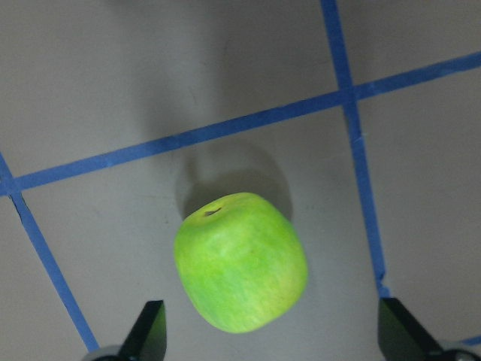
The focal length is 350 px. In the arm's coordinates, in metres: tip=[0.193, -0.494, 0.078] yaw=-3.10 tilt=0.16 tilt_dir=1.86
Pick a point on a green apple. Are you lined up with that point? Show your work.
Green apple: pixel (241, 263)
Going straight down, the gripper lands at: (262, 268)
Gap right in the picture ≈ -0.011 m
Gap up in the picture ≈ 0.003 m
Picture right, in the arm's axes = (cos(yaw), sin(yaw)) = (cos(-3.10), sin(-3.10)) = (-0.999, -0.042)
Picture up, in the arm's axes = (-sin(yaw), cos(yaw)) = (0.042, -0.999)
Move = gap right × picture right + gap up × picture up = -0.011 × (-0.999, -0.042) + 0.003 × (0.042, -0.999) = (0.011, -0.003) m
Target = tip + move = (0.193, -0.494) + (0.011, -0.003) = (0.204, -0.497) m
Distance to move = √(0.011² + (-0.003)²) = 0.011 m
Lined up (within 0.02 m)? 0.011 < 0.02, so yes
